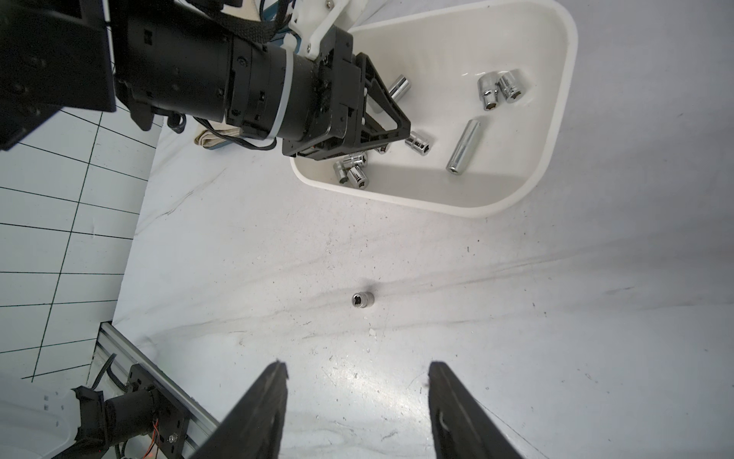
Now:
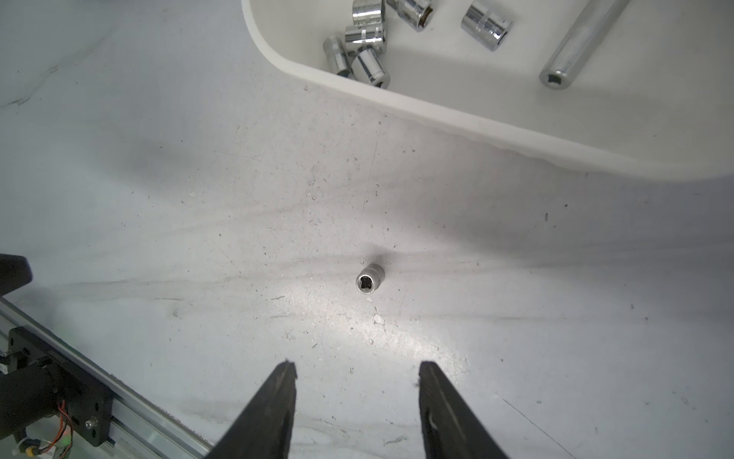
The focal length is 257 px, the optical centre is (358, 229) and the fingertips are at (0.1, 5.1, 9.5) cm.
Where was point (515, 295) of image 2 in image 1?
[457, 305]
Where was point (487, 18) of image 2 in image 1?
[415, 141]
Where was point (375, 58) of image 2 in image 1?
[360, 170]
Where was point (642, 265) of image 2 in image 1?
[533, 275]
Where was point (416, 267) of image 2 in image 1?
[393, 291]
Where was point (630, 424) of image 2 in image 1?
[554, 401]
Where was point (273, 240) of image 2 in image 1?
[305, 282]
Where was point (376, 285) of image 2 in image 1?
[366, 303]
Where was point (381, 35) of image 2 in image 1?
[362, 158]
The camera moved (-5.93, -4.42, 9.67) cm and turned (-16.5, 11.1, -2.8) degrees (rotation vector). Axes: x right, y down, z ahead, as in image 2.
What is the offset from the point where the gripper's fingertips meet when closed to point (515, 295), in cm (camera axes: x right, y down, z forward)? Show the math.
Same point in image 1: (457, 305)
Lens distortion: small
Without the rotation = (457, 305) rotated by (16.5, -11.1, 2.8) degrees = (398, 230)
Parallax in x = 398 - 515 = -117 px
Pixels from centre = 398 - 358 = 40 px
Depth = (focal length * move right - pixels from centre * move ahead) / parallax = (257 * (-5.93) - 40 * 9.67) / (-117) = (-1524.01 - 386.8) / (-117) = -1910.81 / (-117) = 16.3 cm
Right of the camera ~ 10.0 cm
Down from the camera ~ 3.9 cm
Offset = (right, down, depth) - fingertips = (10.0, 3.9, 16.3) - (0.1, 5.1, 9.5) = (9.9, -1.2, 6.8) cm
Between the fingers? no
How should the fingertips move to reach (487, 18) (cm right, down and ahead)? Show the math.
Same point in image 1: (415, 141)
Lens distortion: small
Without the rotation = (415, 141) rotated by (16.5, -11.1, 2.8) degrees = (375, 53)
Parallax in x = 375 - 487 = -112 px
Pixels from centre = 375 - 358 = 17 px
Depth = (focal length * move right - pixels from centre * move ahead) / parallax = (257 * (-5.93) - 17 * 9.67) / (-112) = (-1524.01 - 164.39) / (-112) = -1688.4 / (-112) = 15.1 cm
Right of the camera ~ 7.7 cm
Down from the camera ~ -11.6 cm
Offset = (right, down, depth) - fingertips = (7.7, -11.6, 15.1) - (0.1, 5.1, 9.5) = (7.6, -16.7, 5.6) cm
Between the fingers? no
